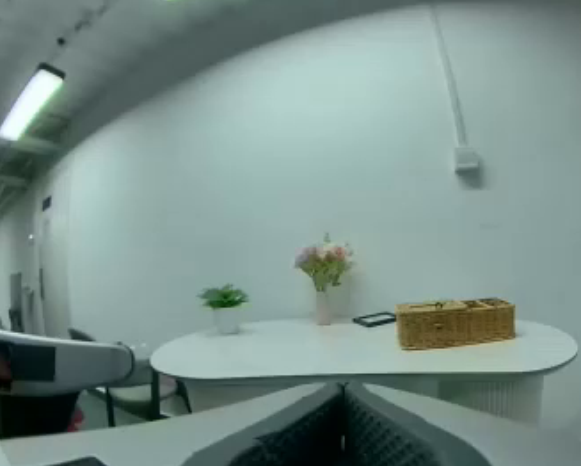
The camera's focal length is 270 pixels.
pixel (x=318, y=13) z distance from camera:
128.6 cm
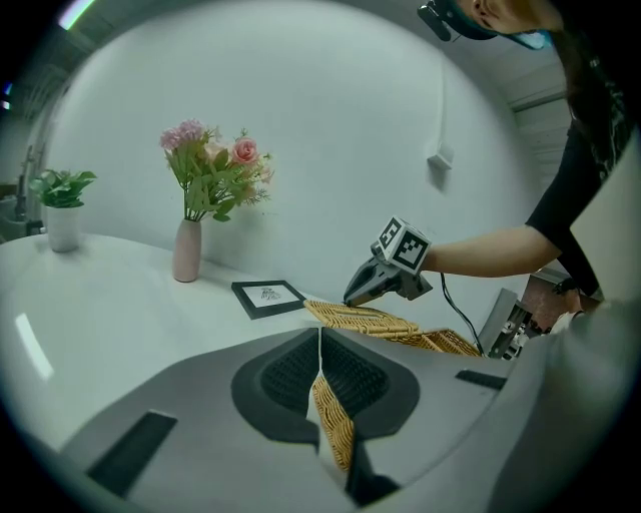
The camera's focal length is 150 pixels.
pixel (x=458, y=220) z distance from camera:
49.1 cm
